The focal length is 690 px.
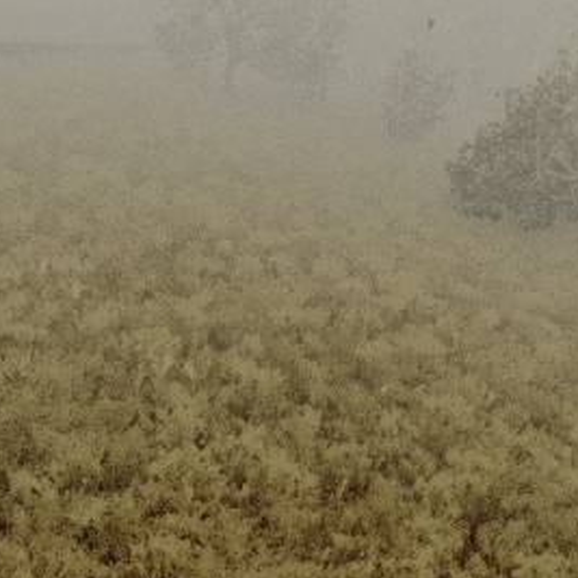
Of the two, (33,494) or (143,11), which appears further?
(143,11)

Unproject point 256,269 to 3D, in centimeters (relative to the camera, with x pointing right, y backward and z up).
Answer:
(-52, -1220, 26)

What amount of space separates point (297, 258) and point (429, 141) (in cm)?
1773

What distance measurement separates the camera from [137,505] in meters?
6.25

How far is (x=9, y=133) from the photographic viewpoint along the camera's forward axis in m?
18.8

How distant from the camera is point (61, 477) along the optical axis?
21.2 ft

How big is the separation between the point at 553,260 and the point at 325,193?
19.5 feet

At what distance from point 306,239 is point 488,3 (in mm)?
30632

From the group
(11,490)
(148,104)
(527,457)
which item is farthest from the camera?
(148,104)

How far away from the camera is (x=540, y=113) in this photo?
57.4 ft

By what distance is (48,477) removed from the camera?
6.61 m

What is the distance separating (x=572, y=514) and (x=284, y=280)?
23.3 feet

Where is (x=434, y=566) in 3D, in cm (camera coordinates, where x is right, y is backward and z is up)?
(127, -565, -241)

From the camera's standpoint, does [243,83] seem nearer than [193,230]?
No

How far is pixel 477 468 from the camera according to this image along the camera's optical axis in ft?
25.2

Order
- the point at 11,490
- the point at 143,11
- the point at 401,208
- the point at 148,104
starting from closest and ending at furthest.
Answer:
1. the point at 11,490
2. the point at 401,208
3. the point at 148,104
4. the point at 143,11

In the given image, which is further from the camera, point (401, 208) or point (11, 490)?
point (401, 208)

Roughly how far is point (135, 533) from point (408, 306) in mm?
7172

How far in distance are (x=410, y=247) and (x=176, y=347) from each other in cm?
740

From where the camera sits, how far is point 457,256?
51.2 feet

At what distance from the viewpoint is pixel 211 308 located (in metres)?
11.0

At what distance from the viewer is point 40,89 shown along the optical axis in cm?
2670
